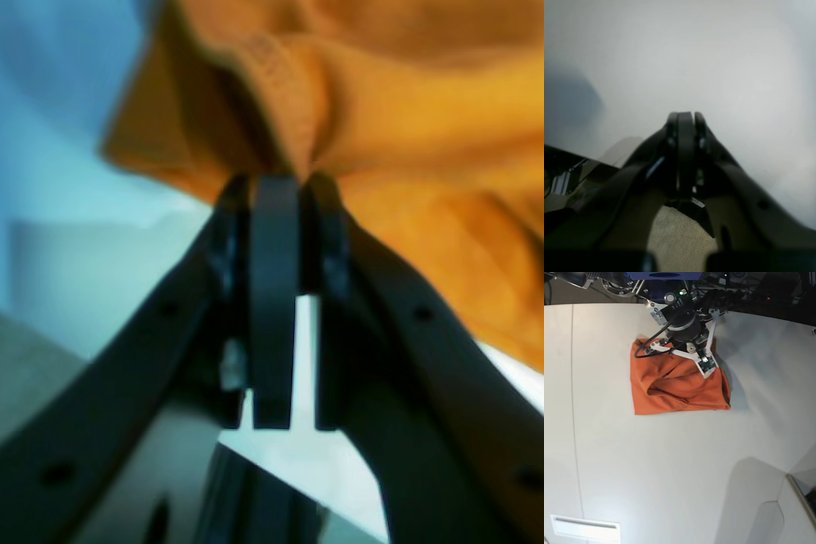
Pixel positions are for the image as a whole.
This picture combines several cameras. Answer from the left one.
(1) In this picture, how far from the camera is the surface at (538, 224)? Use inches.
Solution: Estimated at 6.6 in.
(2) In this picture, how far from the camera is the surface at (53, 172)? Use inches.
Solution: Estimated at 7.5 in.
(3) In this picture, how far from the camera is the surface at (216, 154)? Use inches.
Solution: Estimated at 6.6 in.
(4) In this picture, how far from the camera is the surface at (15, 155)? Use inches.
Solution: Estimated at 7.5 in.
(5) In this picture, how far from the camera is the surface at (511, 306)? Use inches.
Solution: Estimated at 6.9 in.
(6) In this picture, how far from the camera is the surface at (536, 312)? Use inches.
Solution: Estimated at 6.9 in.
